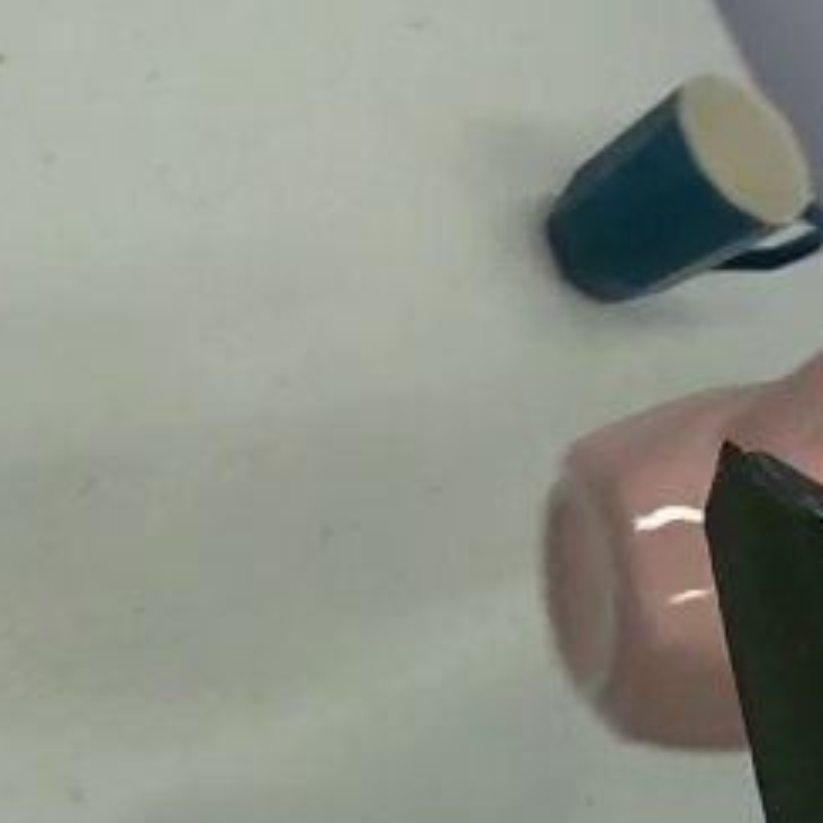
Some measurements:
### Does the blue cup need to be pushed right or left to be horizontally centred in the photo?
Left.

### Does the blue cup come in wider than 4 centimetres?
Yes.

